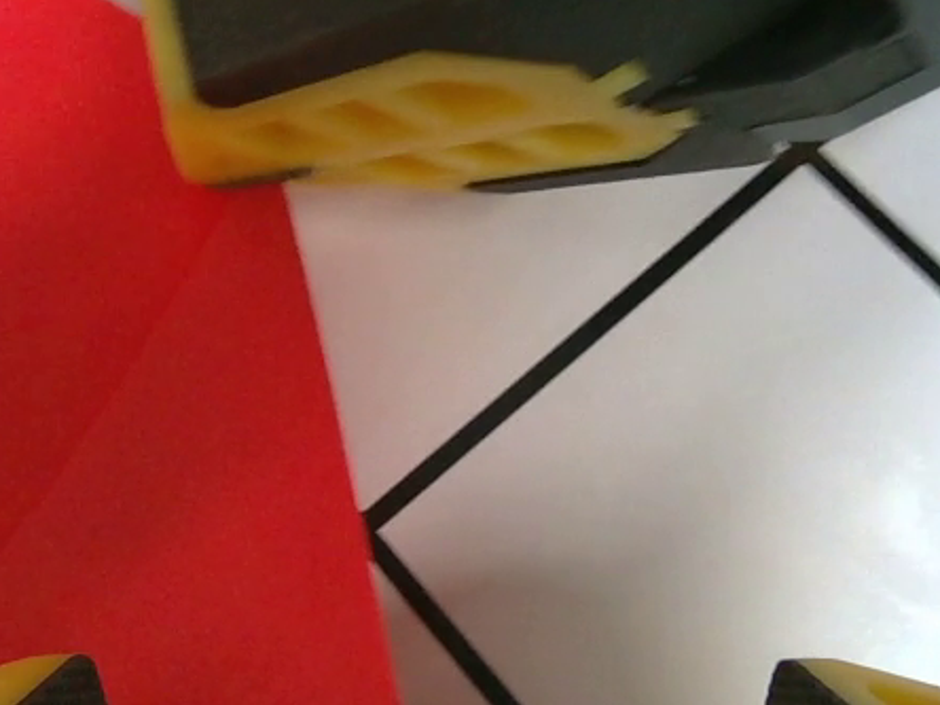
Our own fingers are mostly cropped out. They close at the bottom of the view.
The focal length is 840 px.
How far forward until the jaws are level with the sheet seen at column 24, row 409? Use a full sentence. The forward distance from the fingertips along the gripper's axis to the sheet seen at column 24, row 409 is 0.061 m.
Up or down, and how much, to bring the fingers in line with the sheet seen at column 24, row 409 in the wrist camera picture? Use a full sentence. Looking through the wrist camera, the vertical separation between the gripper's forward line and the sheet seen at column 24, row 409 is 0.004 m up.
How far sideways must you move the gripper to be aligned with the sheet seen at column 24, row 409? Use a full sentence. Lining my fingers up with the sheet seen at column 24, row 409 takes a sideways move of 0.072 m left.
